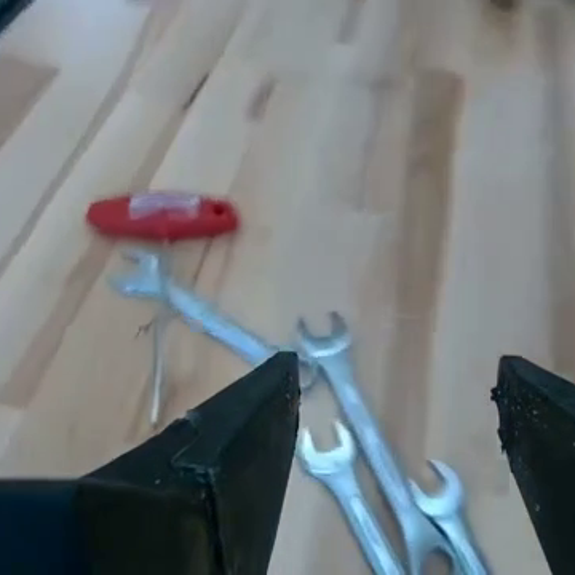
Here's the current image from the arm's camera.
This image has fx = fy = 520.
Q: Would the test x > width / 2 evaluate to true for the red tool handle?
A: no
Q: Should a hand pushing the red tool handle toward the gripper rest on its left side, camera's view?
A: yes
